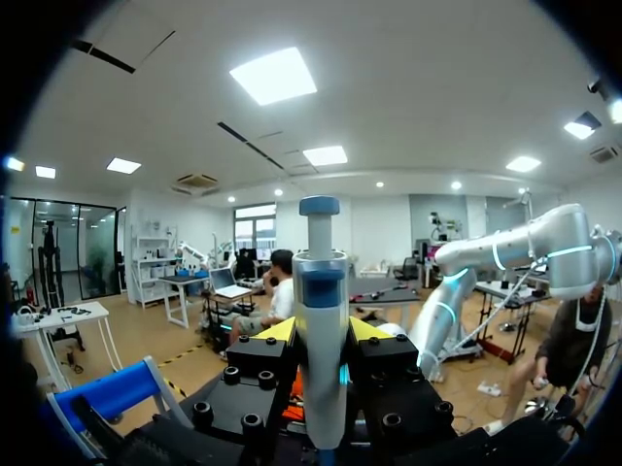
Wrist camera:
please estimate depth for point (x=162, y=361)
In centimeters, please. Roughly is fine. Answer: 147
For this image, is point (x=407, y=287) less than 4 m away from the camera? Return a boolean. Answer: True
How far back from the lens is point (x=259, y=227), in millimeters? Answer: 5590
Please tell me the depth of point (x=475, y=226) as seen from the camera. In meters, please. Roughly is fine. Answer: 4.55
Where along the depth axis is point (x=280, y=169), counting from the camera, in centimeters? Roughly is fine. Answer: 353
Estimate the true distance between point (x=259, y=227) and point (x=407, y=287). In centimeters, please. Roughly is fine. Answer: 449
